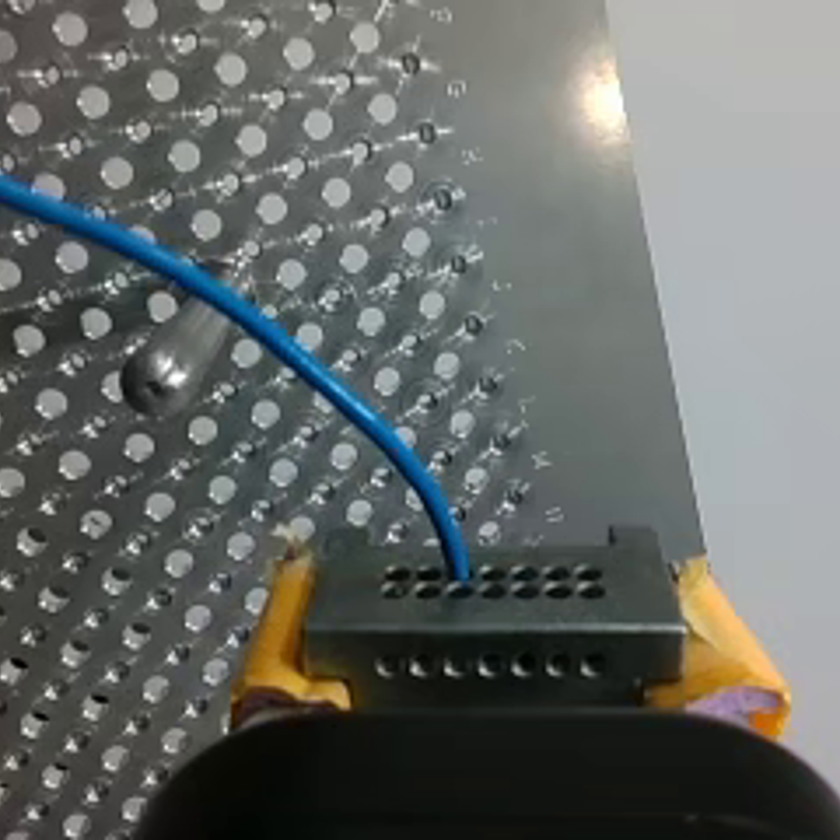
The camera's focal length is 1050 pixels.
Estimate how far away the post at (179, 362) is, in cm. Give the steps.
Physical size: about 1.1 cm
Endpoints: (148, 339), (201, 379)
Size in the image = sqrt((201 - 148)^2 + (379 - 339)^2) = 66 px
Distance from the camera = focal length * physical size / size in the image = 1050 * 1.1 / 66 = 17.5 cm
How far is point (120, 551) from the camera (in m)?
0.337
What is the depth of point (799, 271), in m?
0.359
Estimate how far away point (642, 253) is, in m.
0.337
